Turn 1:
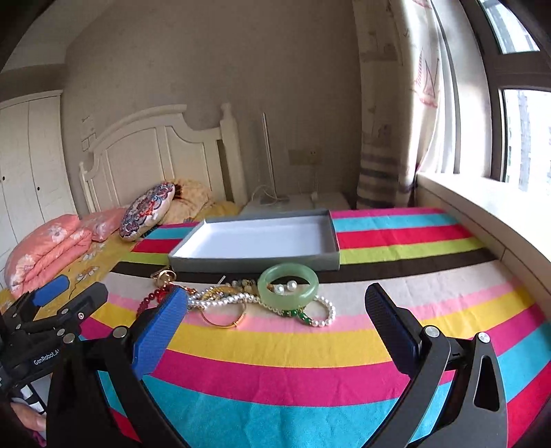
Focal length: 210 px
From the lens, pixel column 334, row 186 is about 1.138 m away.
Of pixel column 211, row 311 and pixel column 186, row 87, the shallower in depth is pixel column 211, row 311.
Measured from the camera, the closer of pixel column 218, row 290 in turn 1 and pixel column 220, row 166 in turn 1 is pixel column 218, row 290 in turn 1.
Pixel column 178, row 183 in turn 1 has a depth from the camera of 1.110 m.
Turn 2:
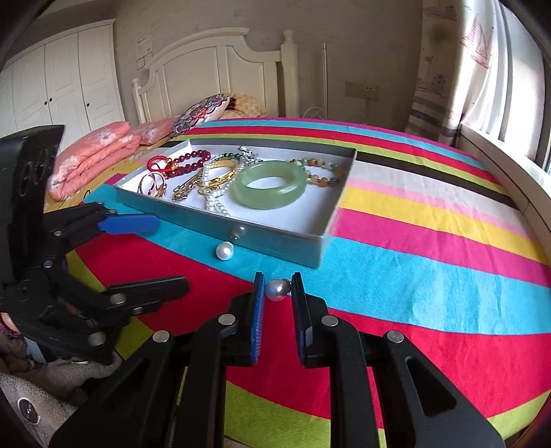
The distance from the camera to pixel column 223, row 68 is 1.044 m.
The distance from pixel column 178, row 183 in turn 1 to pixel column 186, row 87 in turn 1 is 0.600 m.
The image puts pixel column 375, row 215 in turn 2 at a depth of 0.194 m.
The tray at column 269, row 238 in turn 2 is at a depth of 0.149 m.
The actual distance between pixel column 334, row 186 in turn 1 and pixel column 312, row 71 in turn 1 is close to 0.657 m.
